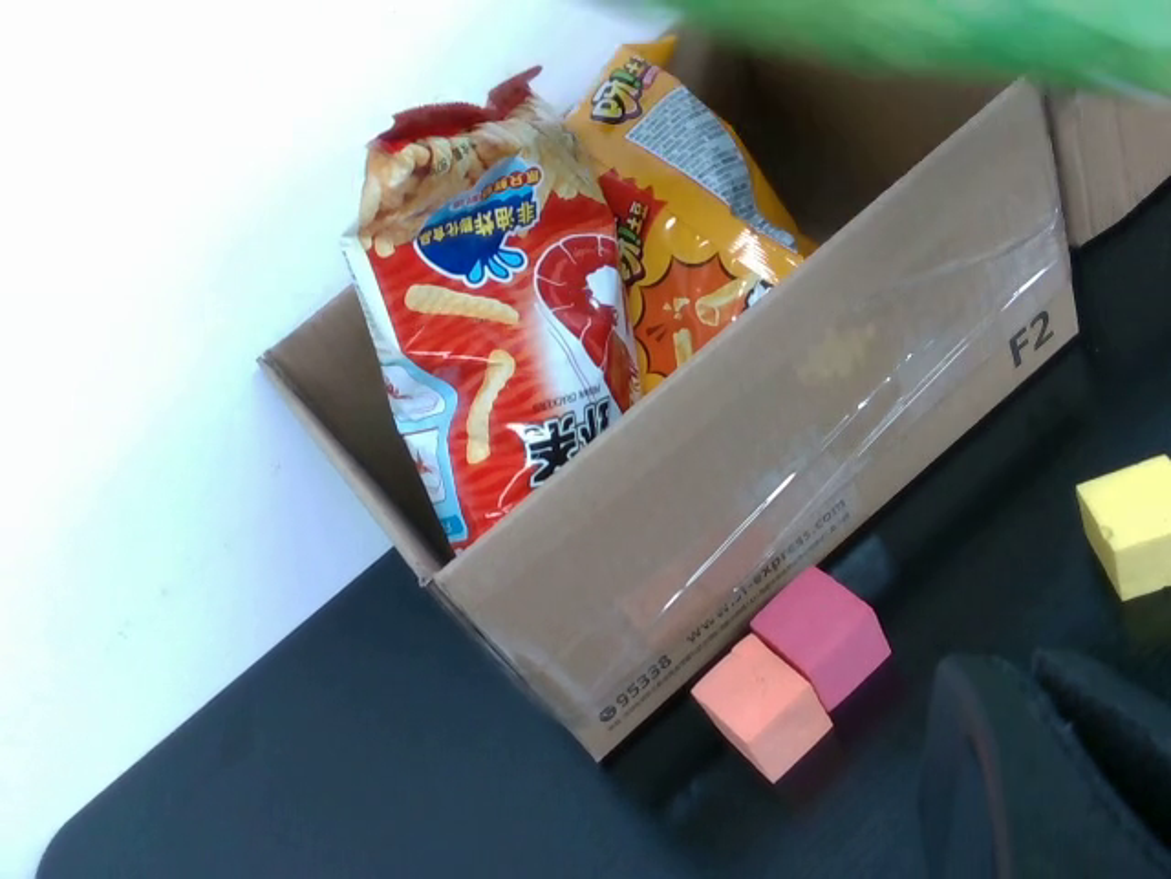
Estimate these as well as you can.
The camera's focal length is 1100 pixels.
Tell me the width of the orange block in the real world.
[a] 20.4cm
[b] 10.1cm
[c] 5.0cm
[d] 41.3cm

[c]

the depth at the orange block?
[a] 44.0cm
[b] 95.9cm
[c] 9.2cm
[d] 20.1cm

[a]

